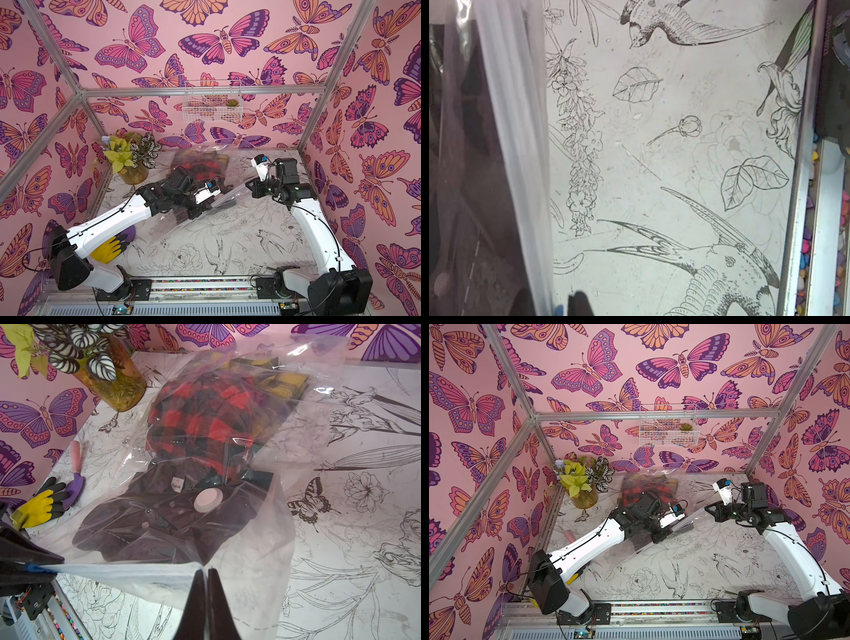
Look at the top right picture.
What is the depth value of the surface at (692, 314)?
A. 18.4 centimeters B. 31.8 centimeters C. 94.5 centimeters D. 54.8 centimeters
B. 31.8 centimeters
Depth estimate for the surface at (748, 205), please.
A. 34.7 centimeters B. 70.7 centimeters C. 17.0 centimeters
A. 34.7 centimeters
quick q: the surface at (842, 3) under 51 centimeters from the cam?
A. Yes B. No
A. Yes
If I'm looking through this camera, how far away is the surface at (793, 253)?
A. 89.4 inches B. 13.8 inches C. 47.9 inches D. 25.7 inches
B. 13.8 inches
